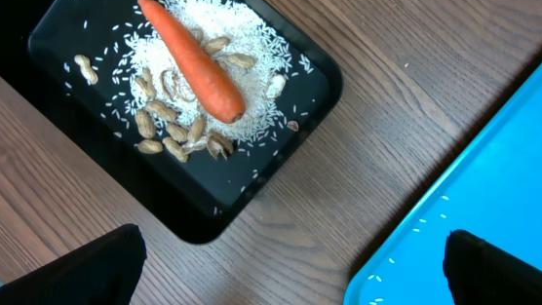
quick one: gripper goes right, does it move toward the black tray @ column 35, row 36? Answer yes or no. no
To place the black tray @ column 35, row 36 at the carrot, would a person move it down or up in the picture? down
Judging by the picture, is the gripper right of the carrot or left of it? right
Is 300 millimetres forward too far, in the sense that the gripper's fingertips would go past the black tray @ column 35, row 36? Answer yes or no. yes
